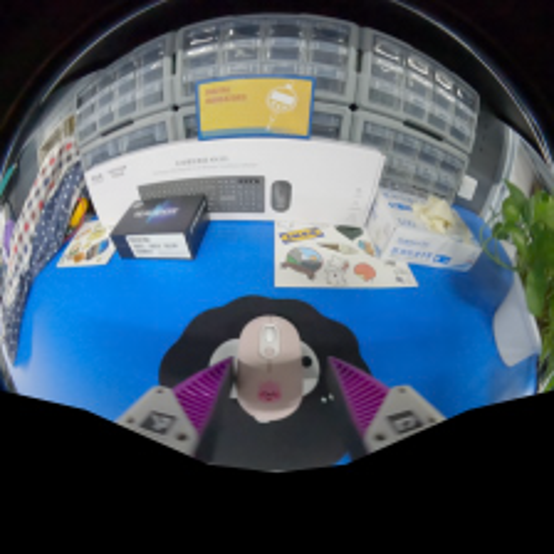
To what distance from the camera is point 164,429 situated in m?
0.06

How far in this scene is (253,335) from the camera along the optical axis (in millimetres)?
193

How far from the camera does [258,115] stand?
0.720 feet

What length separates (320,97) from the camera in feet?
0.79

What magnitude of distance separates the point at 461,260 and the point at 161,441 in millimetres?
455

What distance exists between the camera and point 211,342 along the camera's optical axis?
8.43 inches

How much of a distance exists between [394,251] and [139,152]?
43.9cm

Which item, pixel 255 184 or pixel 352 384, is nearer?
pixel 352 384

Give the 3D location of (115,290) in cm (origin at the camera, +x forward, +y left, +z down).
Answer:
(25.2, 24.0, 2.1)

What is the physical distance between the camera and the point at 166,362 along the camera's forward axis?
0.637 ft

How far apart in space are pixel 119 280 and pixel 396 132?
20.26 inches

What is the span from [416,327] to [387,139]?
0.31 m

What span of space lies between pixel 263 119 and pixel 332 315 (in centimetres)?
26.1

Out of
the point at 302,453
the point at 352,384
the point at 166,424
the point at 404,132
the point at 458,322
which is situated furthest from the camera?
the point at 404,132

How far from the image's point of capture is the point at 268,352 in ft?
0.58

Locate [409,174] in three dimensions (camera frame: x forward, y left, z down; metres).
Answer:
(0.327, -0.256, -0.198)

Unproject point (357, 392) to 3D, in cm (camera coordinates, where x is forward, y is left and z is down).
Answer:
(10.2, -4.4, 6.4)

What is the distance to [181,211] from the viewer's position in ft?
0.93

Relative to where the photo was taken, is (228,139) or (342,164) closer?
(228,139)

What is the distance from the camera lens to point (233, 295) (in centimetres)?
25.7

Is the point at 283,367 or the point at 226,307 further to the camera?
the point at 226,307

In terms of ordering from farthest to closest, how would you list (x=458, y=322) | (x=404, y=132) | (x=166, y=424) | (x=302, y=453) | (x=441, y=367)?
(x=404, y=132), (x=458, y=322), (x=441, y=367), (x=302, y=453), (x=166, y=424)

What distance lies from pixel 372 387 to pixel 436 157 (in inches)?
16.97
